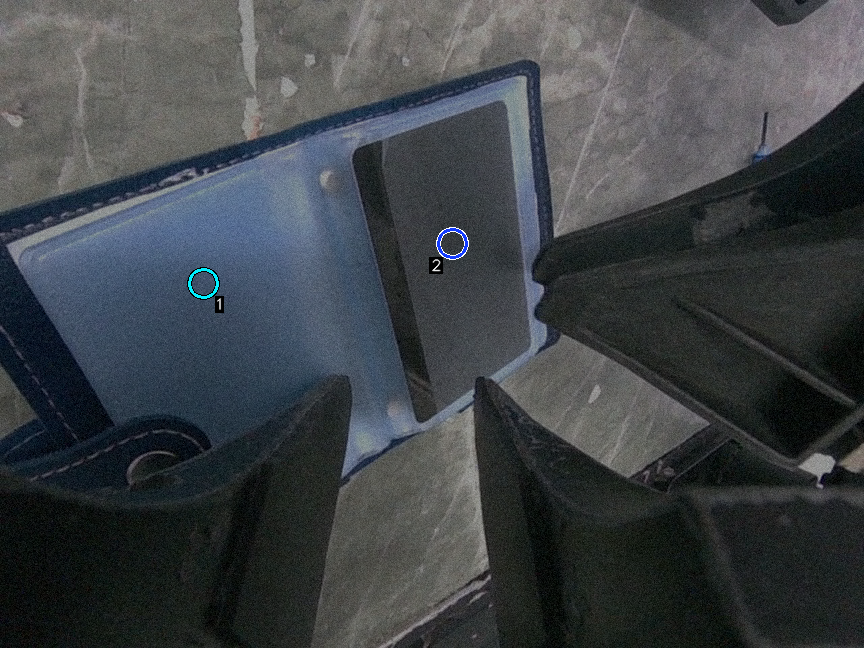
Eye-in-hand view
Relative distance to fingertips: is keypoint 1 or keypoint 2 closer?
keypoint 2
